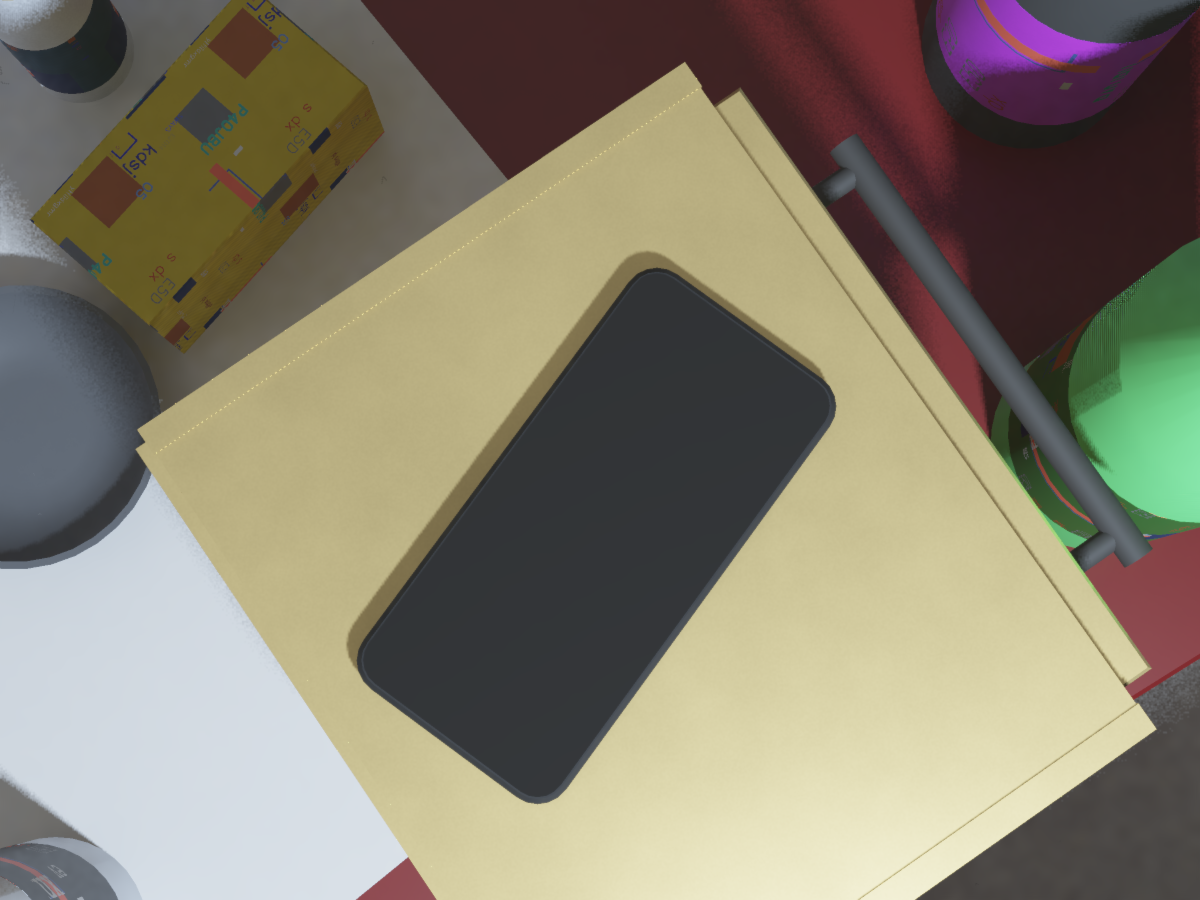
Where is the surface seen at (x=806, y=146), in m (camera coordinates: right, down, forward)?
(0.087, -0.128, 0.954)

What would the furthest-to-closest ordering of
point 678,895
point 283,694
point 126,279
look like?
point 283,694 > point 126,279 > point 678,895

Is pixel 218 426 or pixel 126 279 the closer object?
pixel 218 426

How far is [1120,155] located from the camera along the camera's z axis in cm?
95.4

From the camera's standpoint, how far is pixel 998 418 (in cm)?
93.0

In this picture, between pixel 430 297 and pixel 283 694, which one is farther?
pixel 283 694

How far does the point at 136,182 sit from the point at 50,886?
26.8 centimetres

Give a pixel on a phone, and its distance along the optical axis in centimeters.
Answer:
(596, 535), 63.9 centimeters

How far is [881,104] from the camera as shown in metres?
0.956

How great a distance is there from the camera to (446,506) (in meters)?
0.648

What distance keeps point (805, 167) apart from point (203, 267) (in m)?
0.257

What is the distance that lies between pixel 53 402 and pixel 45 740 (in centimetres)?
13.9

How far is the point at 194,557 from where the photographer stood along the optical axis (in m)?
0.934

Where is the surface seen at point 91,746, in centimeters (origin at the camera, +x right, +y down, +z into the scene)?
(-20.8, 12.1, 92.6)

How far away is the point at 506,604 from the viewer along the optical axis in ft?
2.089

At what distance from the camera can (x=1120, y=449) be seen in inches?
29.06

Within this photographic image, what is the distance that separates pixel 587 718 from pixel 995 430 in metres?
0.351

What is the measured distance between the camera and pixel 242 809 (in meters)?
0.923
